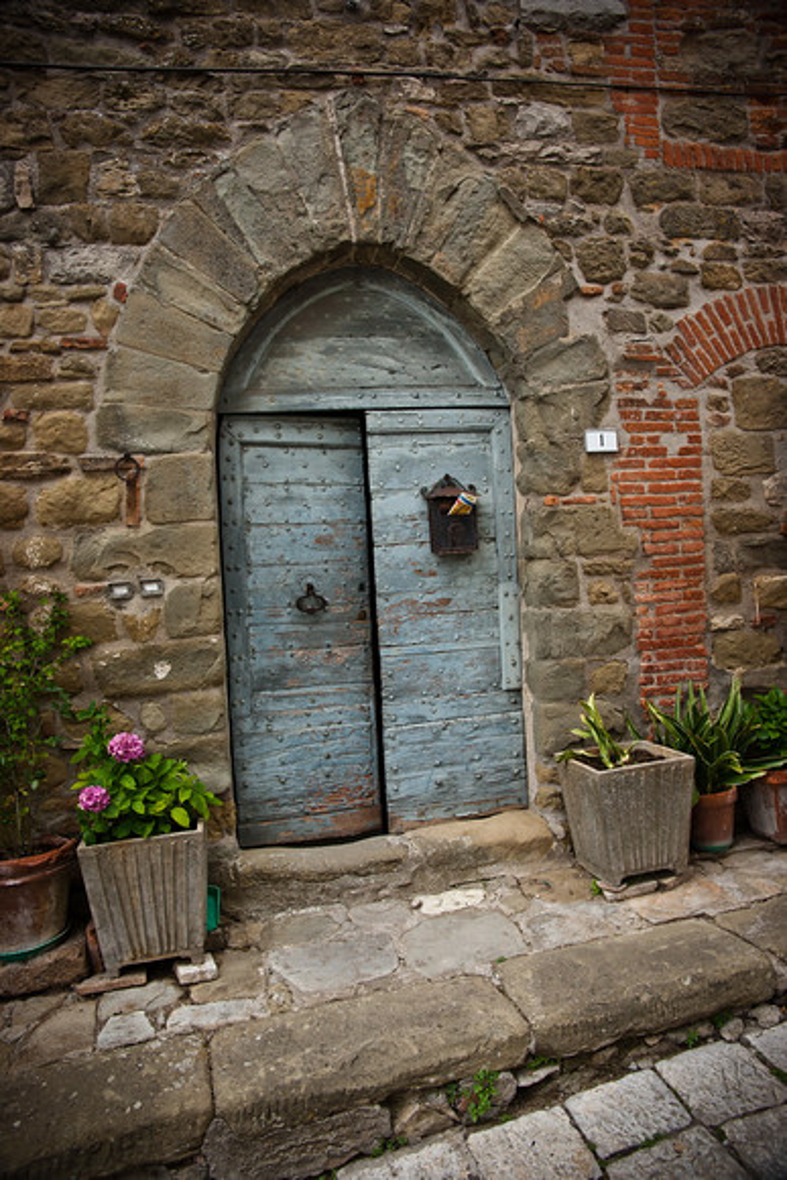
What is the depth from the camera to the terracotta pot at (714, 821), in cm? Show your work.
Edge pixels: (716, 792), (711, 854)
Actual span parallel to the image plane ≈ 29.7 cm
Span in pixels = sqrt((716 - 711)^2 + (854 - 792)^2) = 62 px
Focal length ≈ 700 px
Depth = focal length * actual span / span in pixels = 700 * 29.7 / 62 = 335.3 cm
